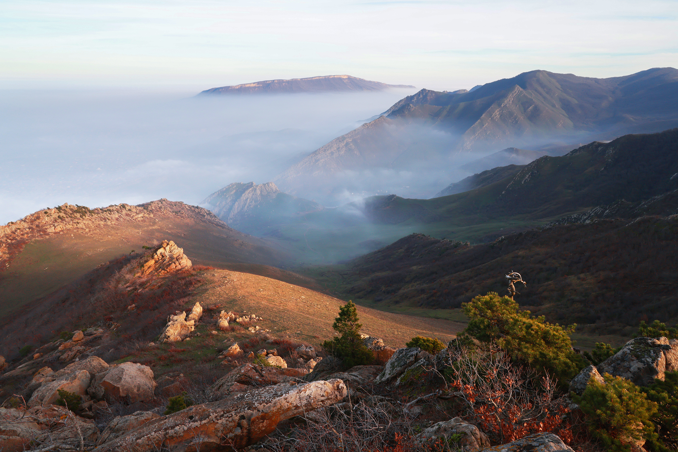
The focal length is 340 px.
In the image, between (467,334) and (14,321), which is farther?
(14,321)

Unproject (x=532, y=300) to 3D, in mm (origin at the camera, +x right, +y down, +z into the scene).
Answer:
(26557, 10254, 46656)

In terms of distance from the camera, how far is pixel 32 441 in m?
8.33

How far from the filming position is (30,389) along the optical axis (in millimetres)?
14758

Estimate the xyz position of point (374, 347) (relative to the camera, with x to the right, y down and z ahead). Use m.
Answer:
(1.44, 4.94, 13.77)

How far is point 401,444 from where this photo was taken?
5.61 metres

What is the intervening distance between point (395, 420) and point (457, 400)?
5.06 feet

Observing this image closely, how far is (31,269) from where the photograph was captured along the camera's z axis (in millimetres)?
61156

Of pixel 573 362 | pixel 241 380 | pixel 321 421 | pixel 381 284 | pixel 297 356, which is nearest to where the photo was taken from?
pixel 321 421

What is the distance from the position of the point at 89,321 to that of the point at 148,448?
30.4 meters

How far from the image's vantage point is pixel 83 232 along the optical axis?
75.1 metres

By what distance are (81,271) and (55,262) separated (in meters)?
9.45

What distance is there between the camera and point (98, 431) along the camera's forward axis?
9086 mm

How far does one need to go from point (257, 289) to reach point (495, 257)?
5245cm

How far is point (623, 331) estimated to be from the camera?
3316 cm

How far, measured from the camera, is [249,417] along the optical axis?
7.14m

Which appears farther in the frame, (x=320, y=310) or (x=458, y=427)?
(x=320, y=310)

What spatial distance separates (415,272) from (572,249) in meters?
31.0

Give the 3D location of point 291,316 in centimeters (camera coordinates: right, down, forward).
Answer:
(-371, 701, 2625)

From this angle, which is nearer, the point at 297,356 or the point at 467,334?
the point at 467,334

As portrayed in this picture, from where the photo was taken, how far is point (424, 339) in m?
11.5

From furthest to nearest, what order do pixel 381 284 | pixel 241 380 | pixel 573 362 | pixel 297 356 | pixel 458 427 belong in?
pixel 381 284 > pixel 297 356 > pixel 241 380 > pixel 573 362 > pixel 458 427

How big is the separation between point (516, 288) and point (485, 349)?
164ft
